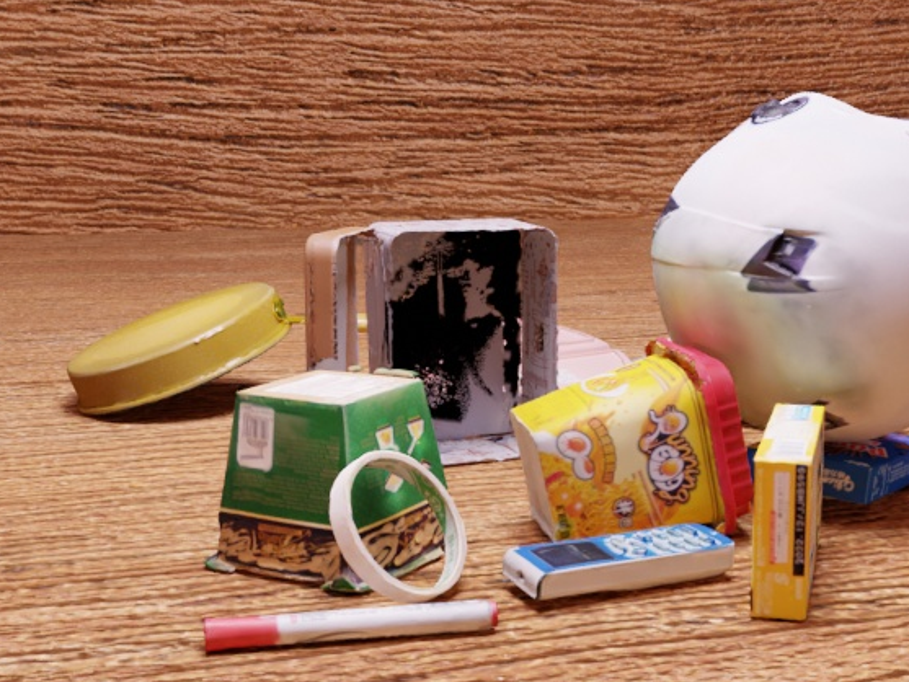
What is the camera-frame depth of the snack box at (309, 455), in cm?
87.2
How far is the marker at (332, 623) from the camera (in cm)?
74.9
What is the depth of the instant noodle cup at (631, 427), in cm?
92.5
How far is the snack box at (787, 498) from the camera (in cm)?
82.8
